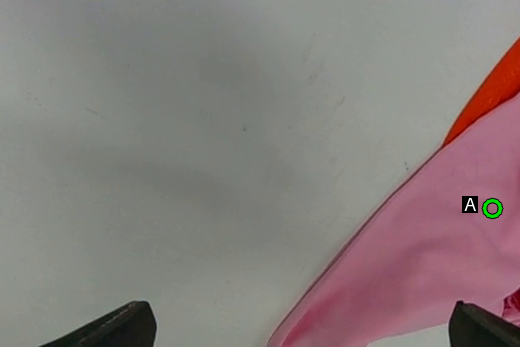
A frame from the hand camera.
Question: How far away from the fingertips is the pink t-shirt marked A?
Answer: 22.3 cm

